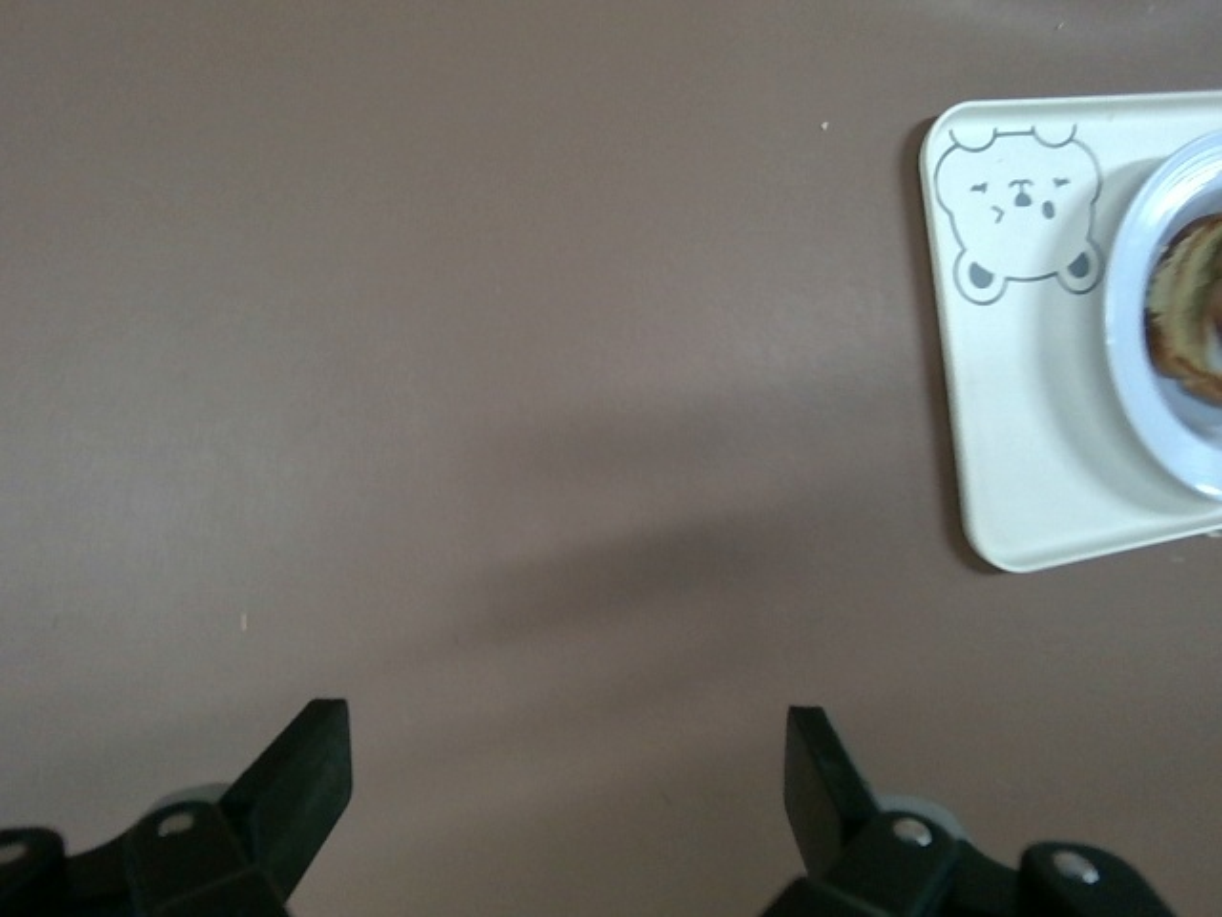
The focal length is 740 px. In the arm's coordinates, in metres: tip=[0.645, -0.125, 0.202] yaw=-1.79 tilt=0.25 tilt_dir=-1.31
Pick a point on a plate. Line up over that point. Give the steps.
Plate: at (1173, 421)
Where the gripper would land: (503, 606)
Gap right in the picture: about 0.376 m
Gap up in the picture: about 0.090 m
Picture right, in the arm's axes = (cos(yaw), sin(yaw)) = (cos(-1.79), sin(-1.79)) = (-0.217, -0.976)
Picture up, in the arm's axes = (-sin(yaw), cos(yaw)) = (0.976, -0.217)
Move = gap right * picture right + gap up * picture up = 0.376 * (-0.217, -0.976) + 0.090 * (0.976, -0.217) = (0.006, -0.387) m
New position = tip + move = (0.645, -0.125) + (0.006, -0.387) = (0.651, -0.512) m
Length of the move = sqrt(0.006^2 + (-0.387)^2) = 0.387 m
Lined up before the move (within 0.02 m)? 0.387 >= 0.02, so no
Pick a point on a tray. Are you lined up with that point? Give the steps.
Tray: at (1028, 180)
Where the gripper would land: (503, 606)
Gap right in the picture: about 0.307 m
Gap up in the picture: about 0.233 m
Picture right, in the arm's axes = (cos(yaw), sin(yaw)) = (cos(-1.79), sin(-1.79)) = (-0.217, -0.976)
Picture up, in the arm's axes = (-sin(yaw), cos(yaw)) = (0.976, -0.217)
Move = gap right * picture right + gap up * picture up = 0.307 * (-0.217, -0.976) + 0.233 * (0.976, -0.217) = (0.161, -0.350) m
New position = tip + move = (0.645, -0.125) + (0.161, -0.350) = (0.806, -0.475) m
Length of the move = sqrt(0.161^2 + (-0.350)^2) = 0.385 m
Lined up (within 0.02 m)? 0.385 >= 0.02, so no
